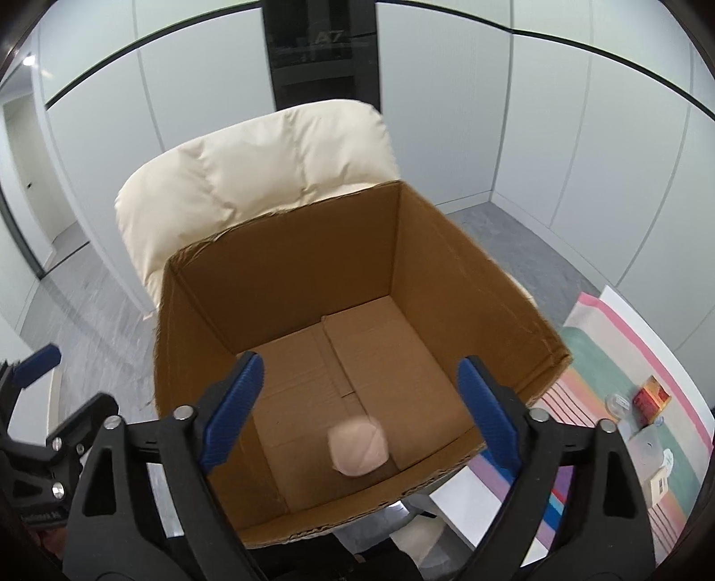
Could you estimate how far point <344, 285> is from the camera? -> It's 0.407 m away.
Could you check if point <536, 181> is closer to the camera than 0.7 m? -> No.
